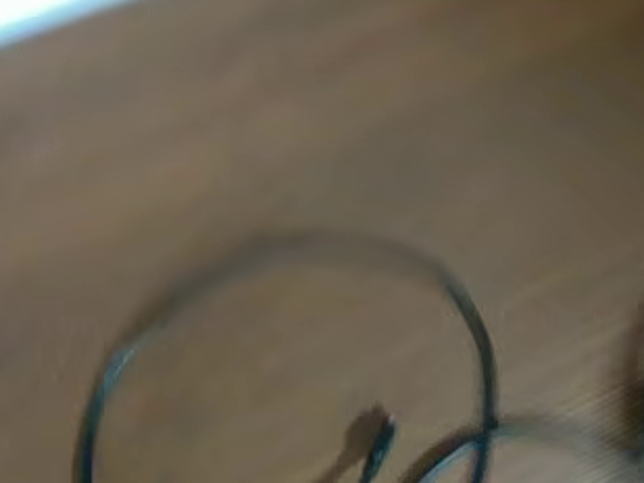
Query: Any idea how far the point at 103,259 is from the point at 557,411? [inches] Number only.
Result: 11
Query: Which is more close to camera, the point at 534,379 or the point at 23,173?
Result: point at 534,379
Query: Depth check: which is nearer the camera, the point at 582,431 or the point at 103,259?
Result: point at 582,431
Query: How far into the scene is the point at 457,28, counting from the camera? [inches] Number only.
Result: 18
